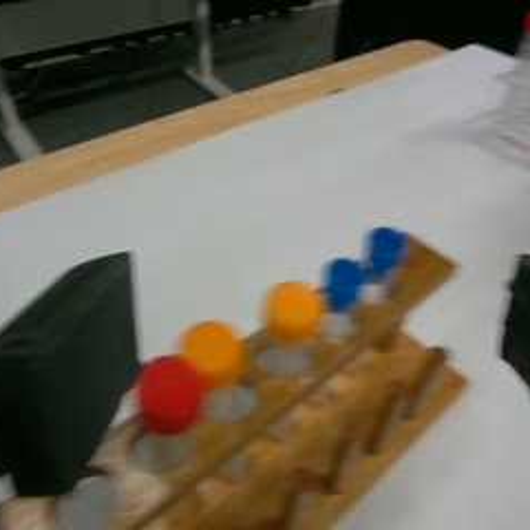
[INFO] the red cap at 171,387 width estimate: 1.8 centimetres
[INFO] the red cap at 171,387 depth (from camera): 13.6 centimetres
